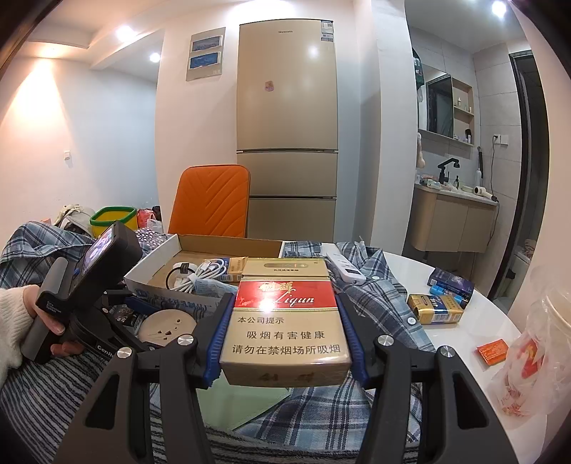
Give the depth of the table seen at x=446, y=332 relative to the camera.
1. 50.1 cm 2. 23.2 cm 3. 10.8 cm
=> 2
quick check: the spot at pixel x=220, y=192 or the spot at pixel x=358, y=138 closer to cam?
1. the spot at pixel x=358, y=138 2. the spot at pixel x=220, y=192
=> 2
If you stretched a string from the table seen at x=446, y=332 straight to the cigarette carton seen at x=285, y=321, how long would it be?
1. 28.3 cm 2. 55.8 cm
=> 1
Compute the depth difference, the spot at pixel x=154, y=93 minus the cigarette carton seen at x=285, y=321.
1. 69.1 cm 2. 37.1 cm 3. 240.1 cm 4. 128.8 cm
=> 3
